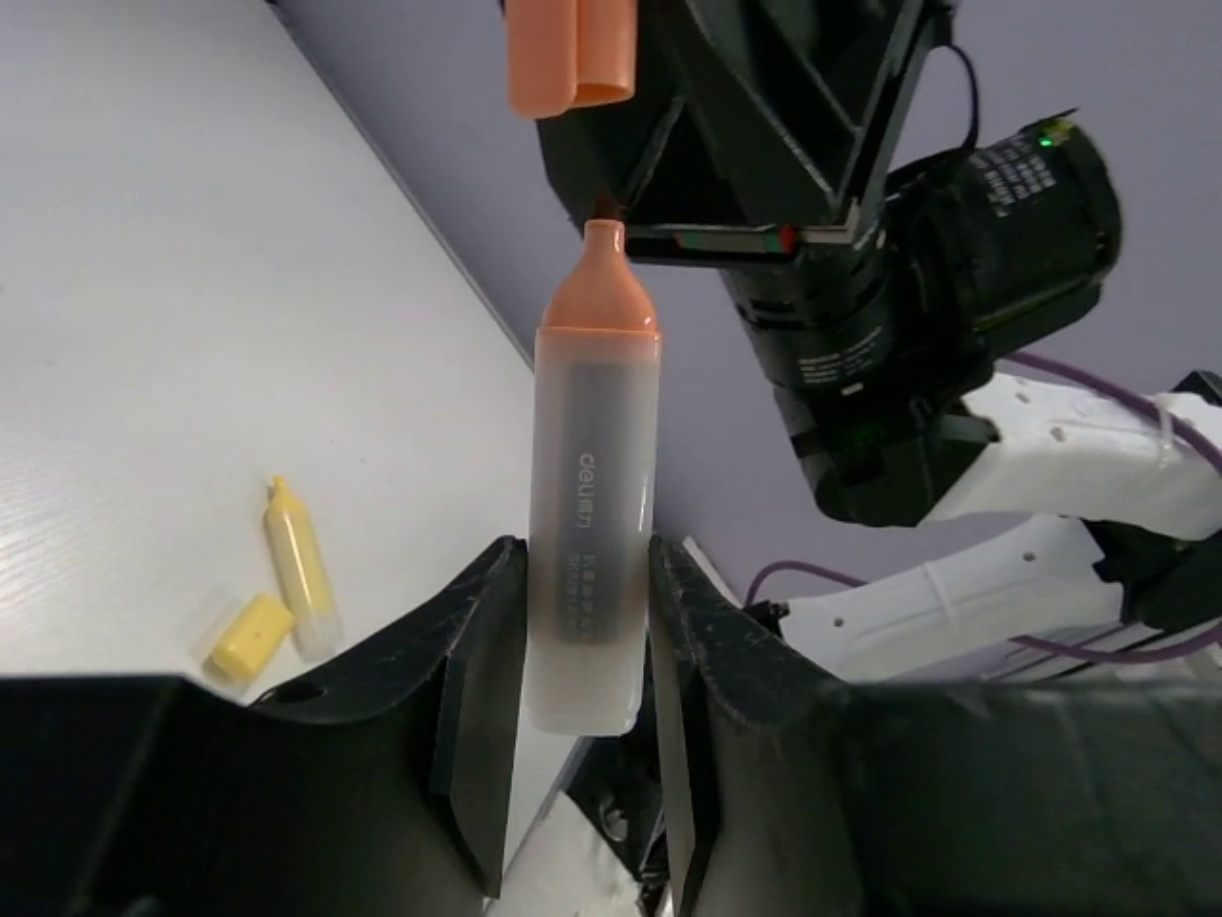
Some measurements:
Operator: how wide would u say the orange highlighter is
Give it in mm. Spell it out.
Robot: Twenty-three millimetres
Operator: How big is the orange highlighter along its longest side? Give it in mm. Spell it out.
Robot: One hundred millimetres
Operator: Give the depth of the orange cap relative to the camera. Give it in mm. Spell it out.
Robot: One hundred twenty-four millimetres
